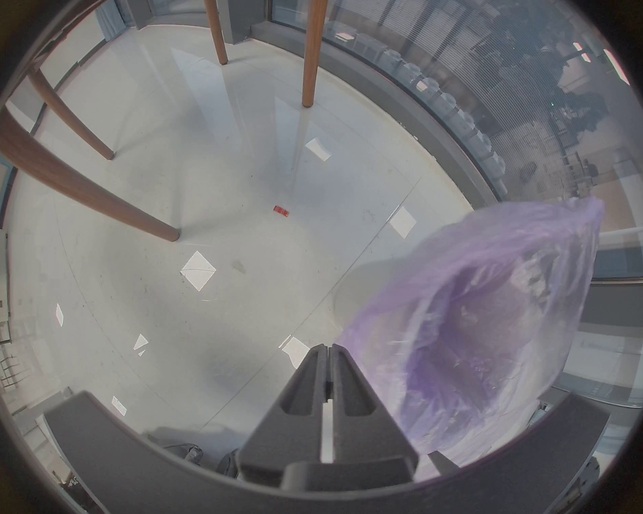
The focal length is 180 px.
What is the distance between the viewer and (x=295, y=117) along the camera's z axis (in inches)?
13.49

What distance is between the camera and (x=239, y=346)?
301mm

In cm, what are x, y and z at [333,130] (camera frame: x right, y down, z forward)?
(2.8, -29.2, 35.6)

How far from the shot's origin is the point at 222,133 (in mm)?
314

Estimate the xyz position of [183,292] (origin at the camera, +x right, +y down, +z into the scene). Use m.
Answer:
(-0.268, 0.068, 0.288)

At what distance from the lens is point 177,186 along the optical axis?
0.292m

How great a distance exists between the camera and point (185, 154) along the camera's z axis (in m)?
0.297

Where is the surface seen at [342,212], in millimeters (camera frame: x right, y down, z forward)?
(43, -88, 347)

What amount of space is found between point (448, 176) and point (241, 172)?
0.529 m

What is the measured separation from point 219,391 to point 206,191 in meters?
0.416

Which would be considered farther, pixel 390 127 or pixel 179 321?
pixel 390 127

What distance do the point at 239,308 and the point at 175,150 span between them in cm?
38.2

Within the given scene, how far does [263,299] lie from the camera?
31.4 centimetres

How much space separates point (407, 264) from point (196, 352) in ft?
1.575

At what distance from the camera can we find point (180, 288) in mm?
287

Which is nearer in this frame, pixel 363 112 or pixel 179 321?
pixel 179 321

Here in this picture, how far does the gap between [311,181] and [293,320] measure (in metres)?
0.275

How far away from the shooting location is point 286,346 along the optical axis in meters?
0.316

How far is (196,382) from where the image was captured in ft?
0.914

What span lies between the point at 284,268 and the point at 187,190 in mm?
262
